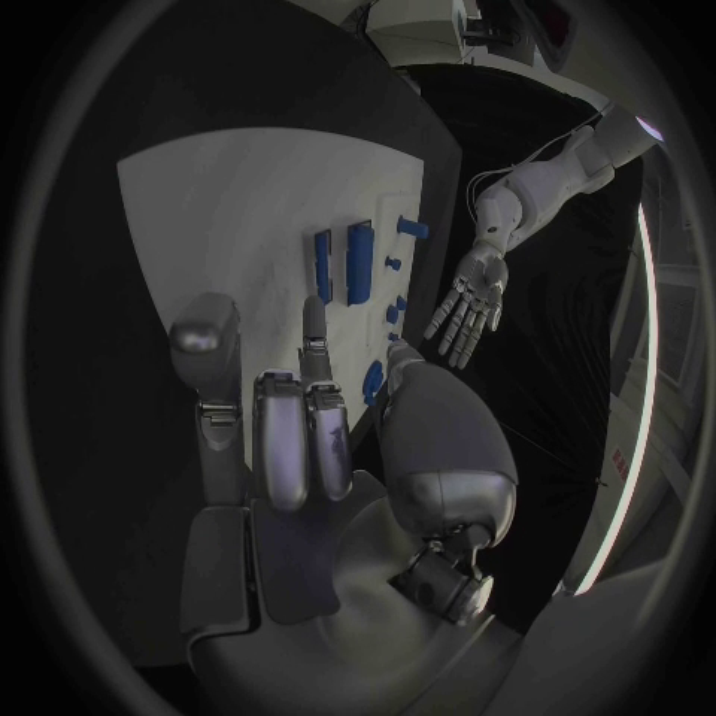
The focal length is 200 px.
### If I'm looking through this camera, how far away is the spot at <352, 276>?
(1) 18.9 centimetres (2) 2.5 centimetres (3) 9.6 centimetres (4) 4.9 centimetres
(1) 18.9 centimetres

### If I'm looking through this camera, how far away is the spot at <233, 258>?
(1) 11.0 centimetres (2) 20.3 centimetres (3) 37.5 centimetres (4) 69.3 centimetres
(1) 11.0 centimetres

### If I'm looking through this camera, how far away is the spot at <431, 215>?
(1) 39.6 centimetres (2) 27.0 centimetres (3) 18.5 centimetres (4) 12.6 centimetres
(1) 39.6 centimetres

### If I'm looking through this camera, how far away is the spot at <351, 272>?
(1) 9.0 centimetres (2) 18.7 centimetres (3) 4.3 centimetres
(2) 18.7 centimetres

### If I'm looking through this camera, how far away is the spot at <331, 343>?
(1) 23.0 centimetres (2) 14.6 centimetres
(1) 23.0 centimetres

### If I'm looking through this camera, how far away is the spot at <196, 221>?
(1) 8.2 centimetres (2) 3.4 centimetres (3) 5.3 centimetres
(1) 8.2 centimetres

